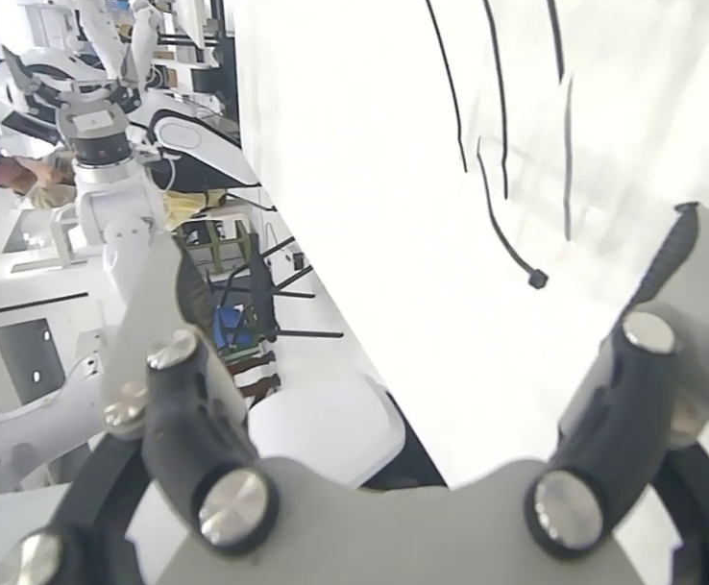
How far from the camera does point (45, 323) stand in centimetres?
568.0

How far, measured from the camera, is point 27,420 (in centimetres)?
71.9

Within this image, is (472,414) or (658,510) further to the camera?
(472,414)

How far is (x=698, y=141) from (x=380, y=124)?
208 millimetres

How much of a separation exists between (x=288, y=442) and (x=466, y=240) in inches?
18.43

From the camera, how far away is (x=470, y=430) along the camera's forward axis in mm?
257

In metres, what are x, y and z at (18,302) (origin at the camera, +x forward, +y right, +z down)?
(5.461, -3.637, 0.014)

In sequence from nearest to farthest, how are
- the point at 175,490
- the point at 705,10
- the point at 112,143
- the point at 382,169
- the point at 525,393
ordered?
the point at 175,490 → the point at 705,10 → the point at 525,393 → the point at 382,169 → the point at 112,143

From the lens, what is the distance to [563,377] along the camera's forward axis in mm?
178

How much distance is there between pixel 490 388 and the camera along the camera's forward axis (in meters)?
0.230

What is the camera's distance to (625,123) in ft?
0.411

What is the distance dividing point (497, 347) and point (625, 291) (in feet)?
0.272

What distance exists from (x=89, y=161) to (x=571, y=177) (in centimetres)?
62.2

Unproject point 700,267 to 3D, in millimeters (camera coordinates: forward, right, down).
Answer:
(70, 63, -4)

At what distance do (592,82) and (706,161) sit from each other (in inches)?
1.90

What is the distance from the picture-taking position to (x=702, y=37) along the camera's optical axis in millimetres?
98

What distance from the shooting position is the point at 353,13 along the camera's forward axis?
288 mm

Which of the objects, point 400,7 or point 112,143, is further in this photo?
point 112,143

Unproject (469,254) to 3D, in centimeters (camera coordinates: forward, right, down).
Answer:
(22.2, 6.4, -2.2)

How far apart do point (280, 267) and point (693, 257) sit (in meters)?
3.744

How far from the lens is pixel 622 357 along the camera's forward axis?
0.067m

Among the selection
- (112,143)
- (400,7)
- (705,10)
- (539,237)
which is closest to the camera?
(705,10)

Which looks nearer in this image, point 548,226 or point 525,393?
point 548,226
